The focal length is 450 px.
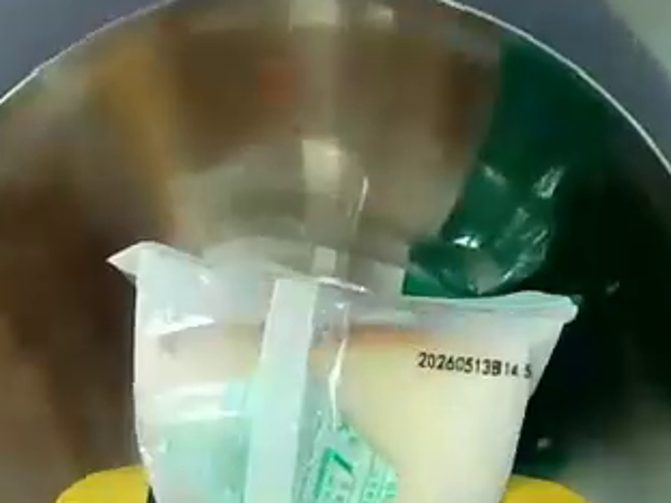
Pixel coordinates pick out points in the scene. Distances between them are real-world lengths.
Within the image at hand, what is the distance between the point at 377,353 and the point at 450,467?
2.6cm

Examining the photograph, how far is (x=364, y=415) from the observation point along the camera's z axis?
0.261ft

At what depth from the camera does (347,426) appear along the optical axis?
0.079 m

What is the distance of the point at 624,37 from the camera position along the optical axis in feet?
0.807

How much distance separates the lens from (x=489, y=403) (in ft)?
0.260

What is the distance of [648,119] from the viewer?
0.242m

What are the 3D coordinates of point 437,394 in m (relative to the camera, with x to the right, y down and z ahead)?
(0.019, 0.026, 0.080)

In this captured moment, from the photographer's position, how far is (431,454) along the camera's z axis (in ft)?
0.253

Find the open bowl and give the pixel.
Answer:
[33, 267]

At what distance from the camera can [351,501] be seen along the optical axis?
7.6cm

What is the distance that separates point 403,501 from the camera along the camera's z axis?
7.5 cm

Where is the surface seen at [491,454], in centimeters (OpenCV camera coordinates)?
(3.0, 3.9, 7.7)
